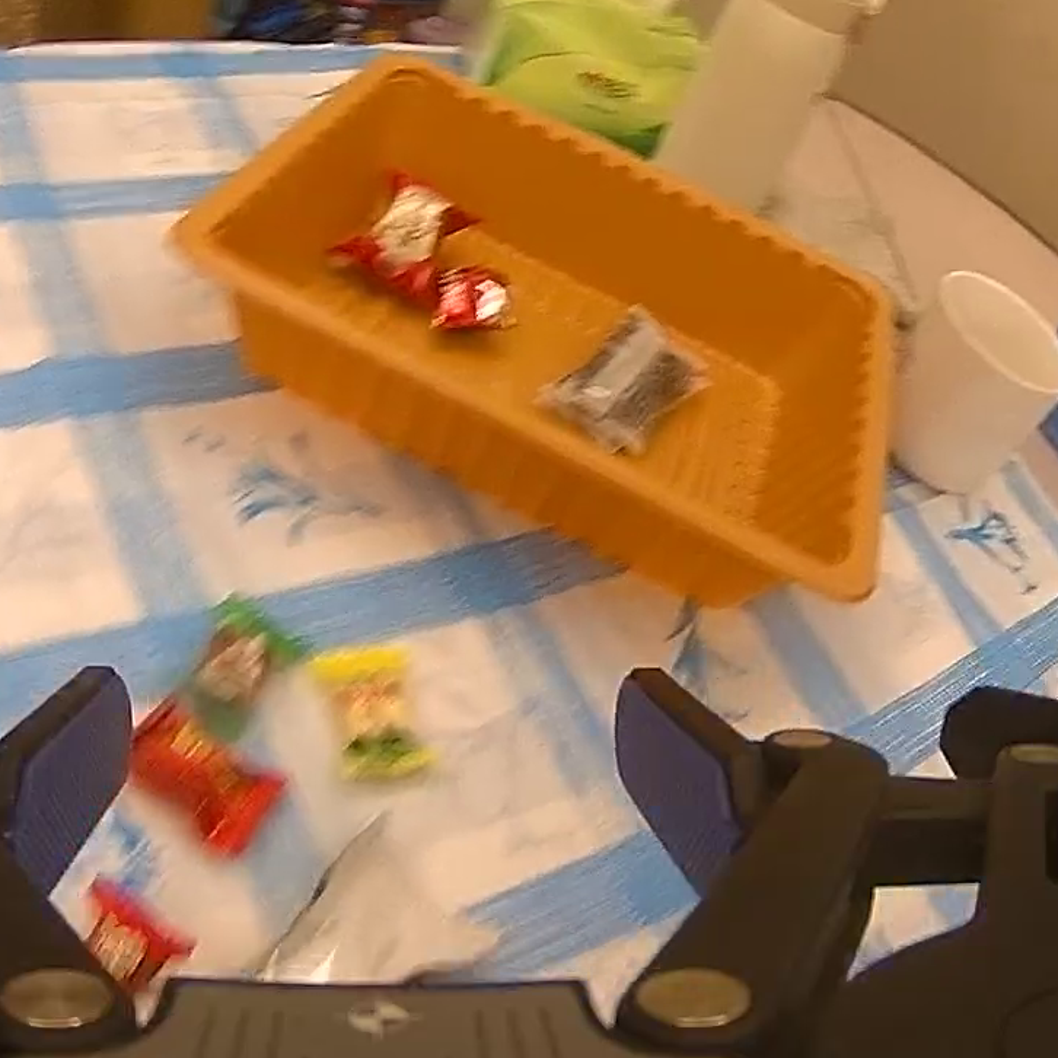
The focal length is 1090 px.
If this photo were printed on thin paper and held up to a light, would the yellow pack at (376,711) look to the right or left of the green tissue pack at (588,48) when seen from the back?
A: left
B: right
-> B
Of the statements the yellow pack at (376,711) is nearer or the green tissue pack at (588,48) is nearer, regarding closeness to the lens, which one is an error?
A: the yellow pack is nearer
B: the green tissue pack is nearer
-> B
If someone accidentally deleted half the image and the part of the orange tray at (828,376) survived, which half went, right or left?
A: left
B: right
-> A
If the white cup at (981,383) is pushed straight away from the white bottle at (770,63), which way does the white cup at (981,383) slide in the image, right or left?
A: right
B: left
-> A
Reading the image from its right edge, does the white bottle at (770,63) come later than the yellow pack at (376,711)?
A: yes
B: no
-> B
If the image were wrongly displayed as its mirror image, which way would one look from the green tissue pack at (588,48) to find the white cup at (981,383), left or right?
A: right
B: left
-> B
